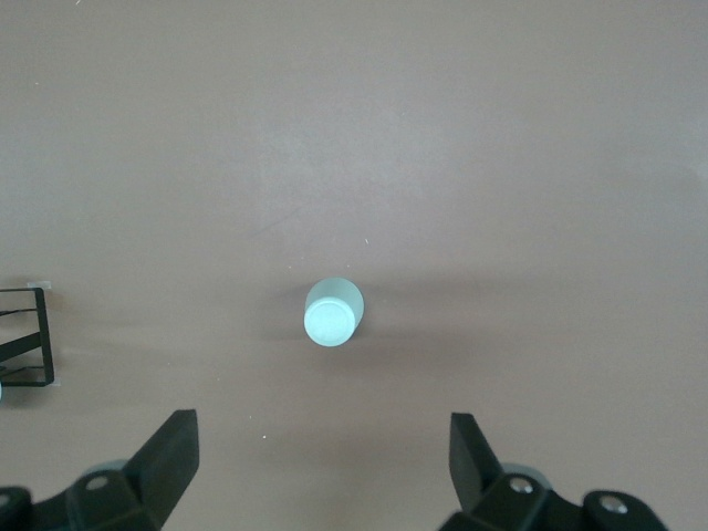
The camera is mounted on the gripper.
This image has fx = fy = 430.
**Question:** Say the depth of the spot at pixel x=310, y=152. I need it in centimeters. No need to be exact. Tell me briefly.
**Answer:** The spot at pixel x=310, y=152 sits 53 cm from the camera.

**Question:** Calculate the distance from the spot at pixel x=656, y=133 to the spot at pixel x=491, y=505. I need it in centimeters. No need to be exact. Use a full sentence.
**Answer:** The direct distance between the spot at pixel x=656, y=133 and the spot at pixel x=491, y=505 works out to 58 cm.

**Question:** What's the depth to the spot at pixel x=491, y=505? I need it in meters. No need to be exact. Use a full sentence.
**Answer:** The estimated depth of the spot at pixel x=491, y=505 from the camera is 0.10 m.

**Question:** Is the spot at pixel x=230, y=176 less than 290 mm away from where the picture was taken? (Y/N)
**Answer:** N

